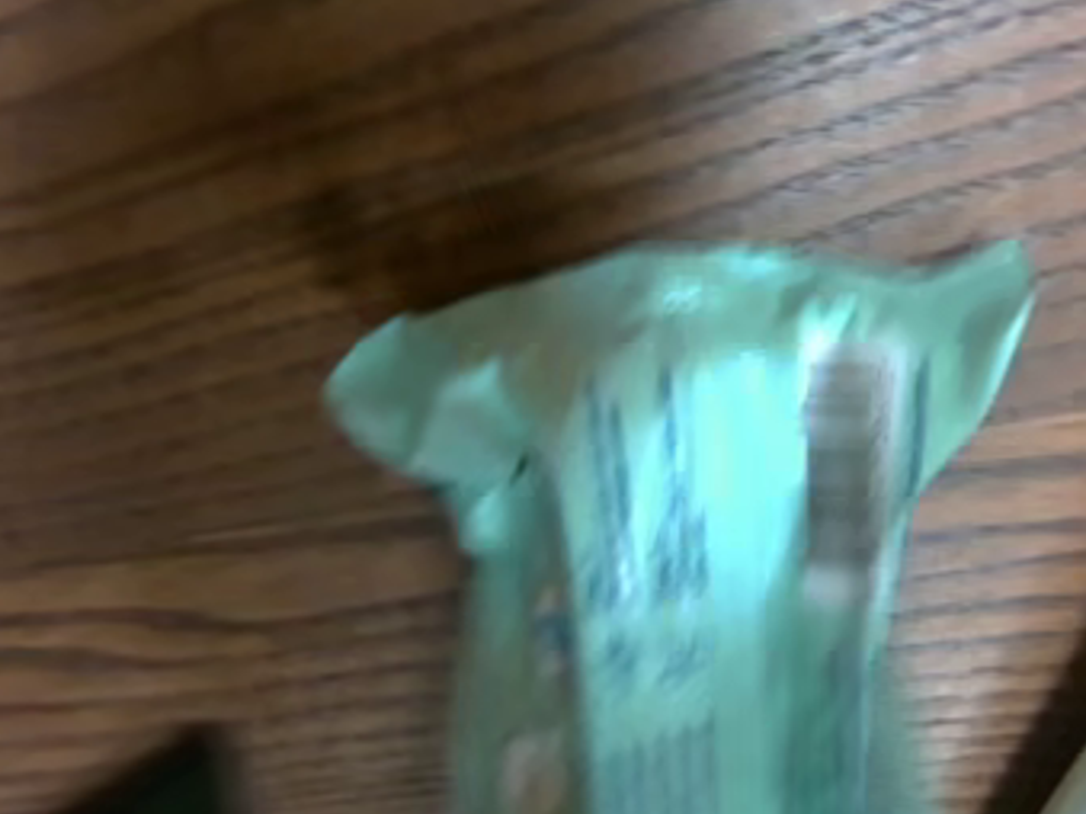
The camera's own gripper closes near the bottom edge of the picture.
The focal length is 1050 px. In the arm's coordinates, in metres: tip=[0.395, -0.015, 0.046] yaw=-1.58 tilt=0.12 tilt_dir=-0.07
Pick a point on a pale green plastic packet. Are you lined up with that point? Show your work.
Pale green plastic packet: at (680, 418)
Going straight down, the gripper lands at: (658, 650)
Offset right in the image ≈ 0.002 m
Offset up in the image ≈ 0.027 m
Image right, in the arm's axes = (cos(yaw), sin(yaw)) = (cos(-1.58), sin(-1.58)) = (-0.009, -1.000)
Image up, in the arm's axes = (-sin(yaw), cos(yaw)) = (1.000, -0.009)
Move = offset right × image right + offset up × image up = 0.002 × (-0.009, -1.000) + 0.027 × (1.000, -0.009) = (0.027, -0.002) m
Target = tip + move = (0.395, -0.015) + (0.027, -0.002) = (0.422, -0.017) m
Length of the move = √(0.027² + (-0.002)²) = 0.027 m
Lined up (within 0.02 m)? 0.027 ≥ 0.02, so no
